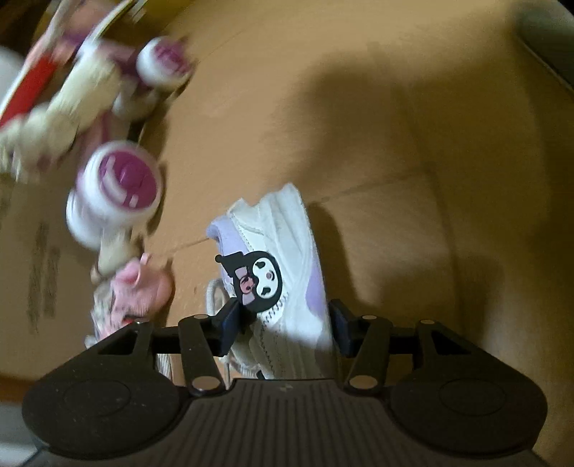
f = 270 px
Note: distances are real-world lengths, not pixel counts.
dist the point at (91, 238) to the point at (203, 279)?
10.4in
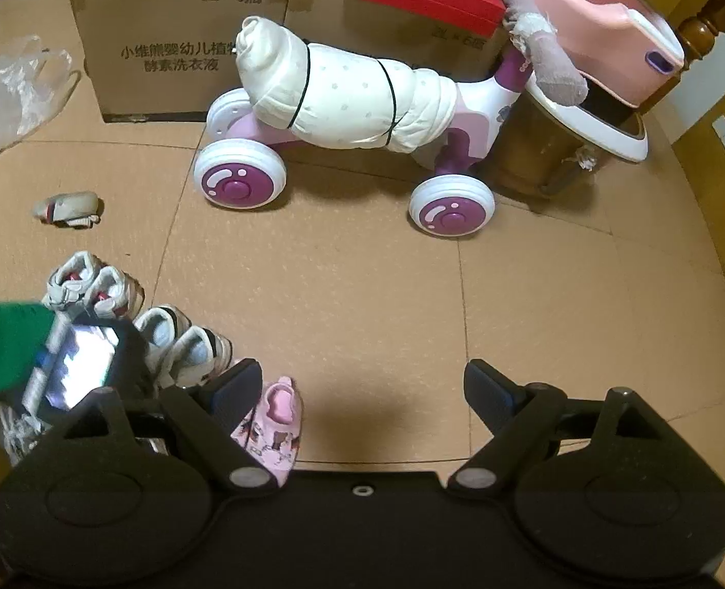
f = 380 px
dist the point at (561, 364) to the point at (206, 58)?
32.1in
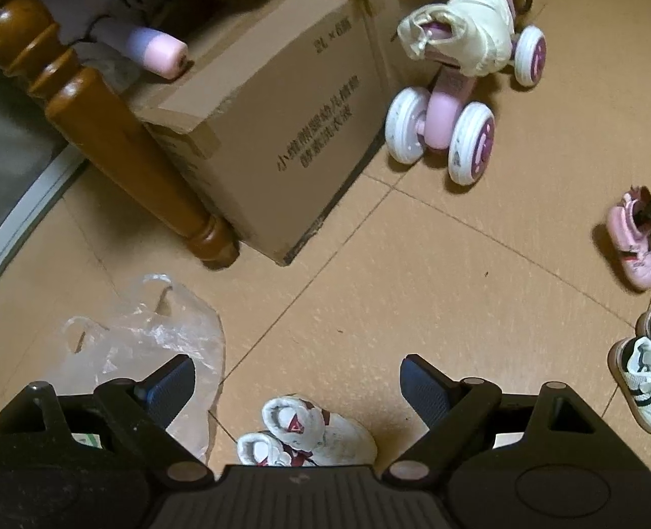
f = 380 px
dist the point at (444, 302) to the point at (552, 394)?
18.0in
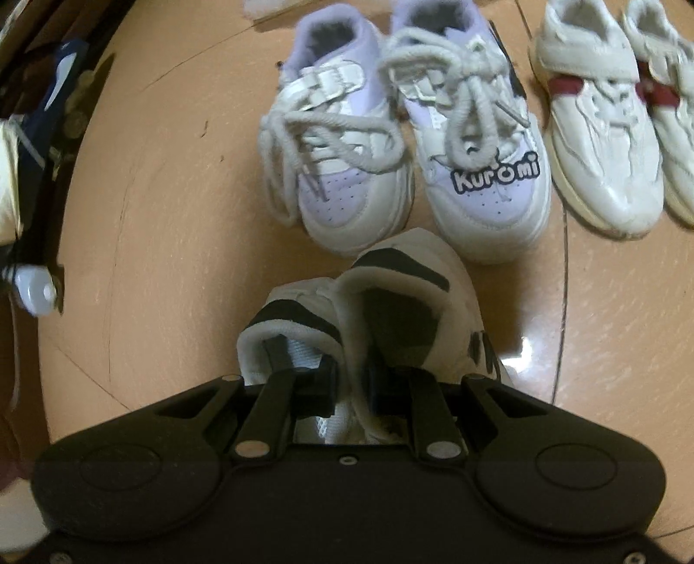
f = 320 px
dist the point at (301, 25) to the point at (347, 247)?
6.3in
